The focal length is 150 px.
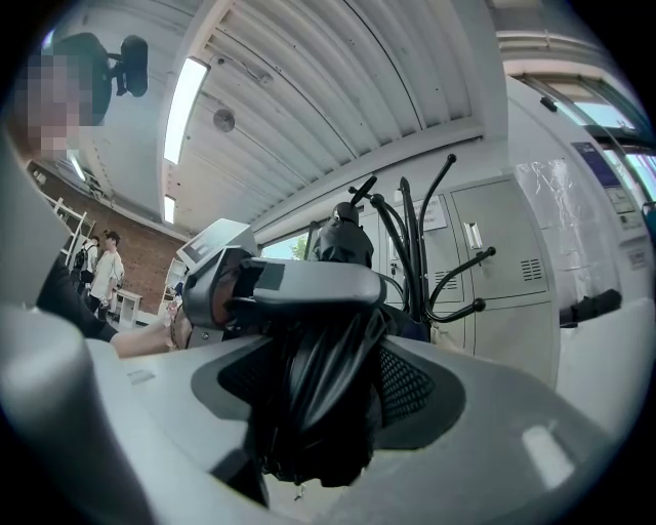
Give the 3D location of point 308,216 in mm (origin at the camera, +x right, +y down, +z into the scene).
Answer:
(-243, -582, 2060)

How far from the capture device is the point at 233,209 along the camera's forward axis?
2.521 metres

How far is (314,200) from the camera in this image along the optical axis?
6.122 ft

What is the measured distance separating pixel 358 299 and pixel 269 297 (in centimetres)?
4.8

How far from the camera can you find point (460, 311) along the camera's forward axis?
0.194m

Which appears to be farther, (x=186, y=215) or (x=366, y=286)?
(x=186, y=215)

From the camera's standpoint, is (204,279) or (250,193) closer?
(204,279)

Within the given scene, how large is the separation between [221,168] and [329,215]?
1.599 meters

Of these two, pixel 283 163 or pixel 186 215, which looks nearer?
pixel 283 163

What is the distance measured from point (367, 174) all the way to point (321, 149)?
0.553 metres

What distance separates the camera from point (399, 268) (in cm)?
53.1

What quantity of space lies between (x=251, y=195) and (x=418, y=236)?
8.115 ft

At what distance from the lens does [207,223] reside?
3.011 metres

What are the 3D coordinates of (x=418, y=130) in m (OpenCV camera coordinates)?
(0.848, -1.175, 1.037)

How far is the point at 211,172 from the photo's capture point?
169.9 centimetres

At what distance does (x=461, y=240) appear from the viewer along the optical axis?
41.7 cm

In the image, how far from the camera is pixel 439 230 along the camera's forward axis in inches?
18.80
